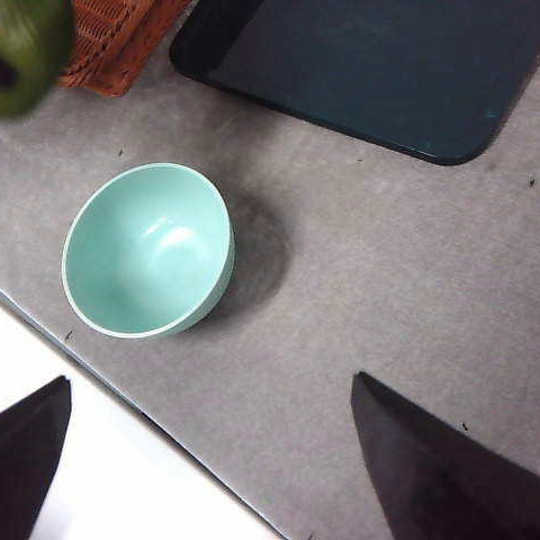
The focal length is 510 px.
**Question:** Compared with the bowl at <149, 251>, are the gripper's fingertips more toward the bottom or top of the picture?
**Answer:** bottom

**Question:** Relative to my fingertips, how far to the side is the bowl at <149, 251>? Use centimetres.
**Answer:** 4.7cm left

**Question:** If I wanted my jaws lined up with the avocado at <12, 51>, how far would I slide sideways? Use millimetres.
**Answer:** 70mm left

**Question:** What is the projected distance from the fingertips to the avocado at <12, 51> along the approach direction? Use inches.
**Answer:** 3.5in

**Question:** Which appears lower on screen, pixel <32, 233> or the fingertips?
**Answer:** the fingertips

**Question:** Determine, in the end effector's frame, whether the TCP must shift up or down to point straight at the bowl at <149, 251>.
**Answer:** down

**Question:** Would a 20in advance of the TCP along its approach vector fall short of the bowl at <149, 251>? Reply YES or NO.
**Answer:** NO

